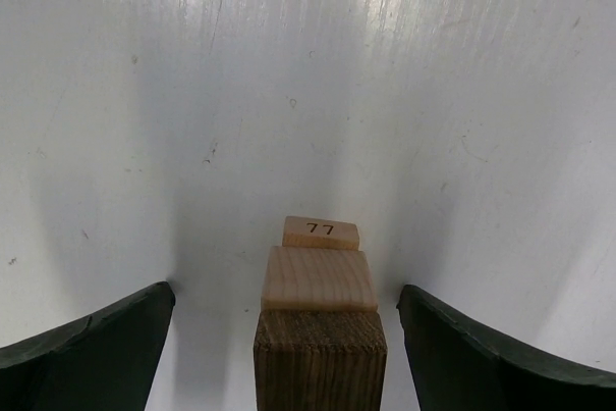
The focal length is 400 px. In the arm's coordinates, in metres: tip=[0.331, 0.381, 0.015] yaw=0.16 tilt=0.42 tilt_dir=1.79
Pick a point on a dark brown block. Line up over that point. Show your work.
Dark brown block: at (321, 399)
Spot straight below the gripper: (284, 292)
Gap right in the image ≈ 0.013 m
Gap up in the image ≈ 0.008 m (measured parallel to the ground, though from here the point appears below the landing spot)
Image right, in the arm's axes = (cos(yaw), sin(yaw)) = (cos(0.16), sin(0.16)) = (0.987, 0.159)
Image up, in the arm's axes = (-sin(yaw), cos(yaw)) = (-0.159, 0.987)
Move = gap right · image right + gap up · image up = 0.013 · (0.987, 0.159) + 0.008 · (-0.159, 0.987) = (0.012, 0.010) m
Target = tip + move = (0.331, 0.381) + (0.012, 0.010) = (0.343, 0.391) m
Distance to move = √(0.012² + 0.010²) = 0.016 m
Lined up before moving (within 0.02 m)? 0.016 < 0.02, so yes
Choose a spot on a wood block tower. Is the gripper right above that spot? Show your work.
Wood block tower: at (321, 307)
Spot straight below the gripper: (284, 292)
Gap right in the image ≈ 0.013 m
Gap up in the image ≈ 0.024 m (measured parallel to the ground, though from here the point appears below the landing spot)
Image right, in the arm's axes = (cos(yaw), sin(yaw)) = (cos(0.16), sin(0.16)) = (0.987, 0.159)
Image up, in the arm's axes = (-sin(yaw), cos(yaw)) = (-0.159, 0.987)
Move = gap right · image right + gap up · image up = 0.013 · (0.987, 0.159) + 0.024 · (-0.159, 0.987) = (0.009, 0.026) m
Target = tip + move = (0.331, 0.381) + (0.009, 0.026) = (0.340, 0.407) m
Distance to move = √(0.009² + 0.026²) = 0.028 m
Lined up (within 0.02 m)? 0.028 ≥ 0.02, so no
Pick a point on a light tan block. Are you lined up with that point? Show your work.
Light tan block: at (319, 279)
Spot straight below the gripper: (284, 292)
Gap right in the image ≈ 0.012 m
Gap up in the image ≈ 0.025 m
Image right, in the arm's axes = (cos(yaw), sin(yaw)) = (cos(0.16), sin(0.16)) = (0.987, 0.159)
Image up, in the arm's axes = (-sin(yaw), cos(yaw)) = (-0.159, 0.987)
Move = gap right · image right + gap up · image up = 0.012 · (0.987, 0.159) + 0.025 · (-0.159, 0.987) = (0.008, 0.027) m
Target = tip + move = (0.331, 0.381) + (0.008, 0.027) = (0.339, 0.408) m
Distance to move = √(0.008² + 0.027²) = 0.028 m
Lined up (within 0.02 m)? 0.028 ≥ 0.02, so no
